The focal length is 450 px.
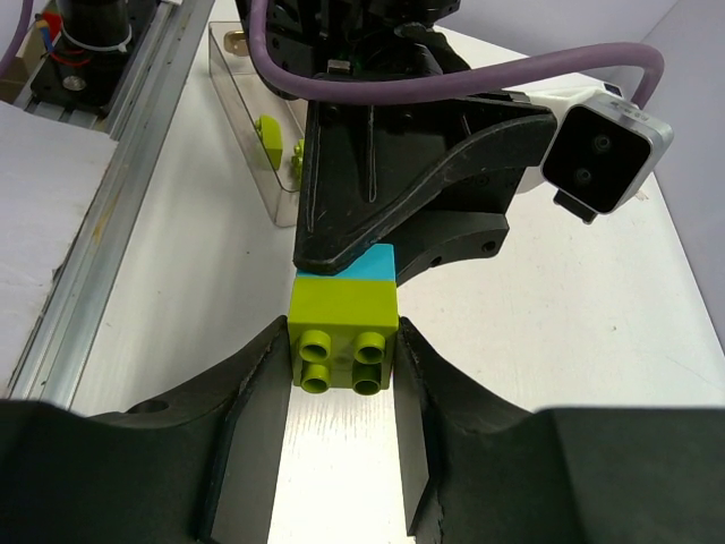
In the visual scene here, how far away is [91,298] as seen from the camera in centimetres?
36.2

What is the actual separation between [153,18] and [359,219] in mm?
549

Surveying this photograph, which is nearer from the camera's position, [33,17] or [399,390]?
[399,390]

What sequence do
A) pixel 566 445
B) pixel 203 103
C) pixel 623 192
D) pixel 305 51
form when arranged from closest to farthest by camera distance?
pixel 566 445 → pixel 623 192 → pixel 305 51 → pixel 203 103

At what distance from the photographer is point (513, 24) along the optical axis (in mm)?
758

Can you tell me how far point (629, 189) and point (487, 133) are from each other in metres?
0.08

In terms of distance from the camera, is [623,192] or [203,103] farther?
[203,103]

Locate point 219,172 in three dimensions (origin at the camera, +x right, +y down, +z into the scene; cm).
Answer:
(-14.8, -10.9, 45.7)

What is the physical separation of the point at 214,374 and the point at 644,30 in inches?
37.77

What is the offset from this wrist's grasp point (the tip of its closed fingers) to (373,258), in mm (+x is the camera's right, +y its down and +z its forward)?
(10, -23, -1)

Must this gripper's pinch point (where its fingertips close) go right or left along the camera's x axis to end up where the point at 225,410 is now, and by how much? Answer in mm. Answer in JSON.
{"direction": "left", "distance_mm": 17}

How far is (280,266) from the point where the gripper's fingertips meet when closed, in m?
0.29

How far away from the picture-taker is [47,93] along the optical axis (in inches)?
16.88

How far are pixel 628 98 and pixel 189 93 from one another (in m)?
0.74

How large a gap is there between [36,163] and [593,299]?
60.3 cm

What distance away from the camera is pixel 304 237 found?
141mm

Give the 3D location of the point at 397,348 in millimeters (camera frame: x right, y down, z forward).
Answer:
(10, 20, 129)

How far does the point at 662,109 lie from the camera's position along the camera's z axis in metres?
0.71

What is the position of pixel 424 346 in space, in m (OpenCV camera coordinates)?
(0.016, 0.018, 0.118)

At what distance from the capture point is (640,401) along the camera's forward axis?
1.580 ft

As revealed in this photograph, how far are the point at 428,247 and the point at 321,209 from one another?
6.8 centimetres

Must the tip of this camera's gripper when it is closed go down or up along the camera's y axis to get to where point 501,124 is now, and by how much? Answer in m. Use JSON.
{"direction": "up", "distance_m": 0.076}

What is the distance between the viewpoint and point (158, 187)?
427mm

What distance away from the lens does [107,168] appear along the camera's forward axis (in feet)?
1.37

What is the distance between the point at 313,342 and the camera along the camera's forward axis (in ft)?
0.42

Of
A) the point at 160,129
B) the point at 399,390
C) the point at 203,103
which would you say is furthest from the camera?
the point at 203,103

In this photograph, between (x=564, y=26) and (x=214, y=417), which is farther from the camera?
(x=564, y=26)
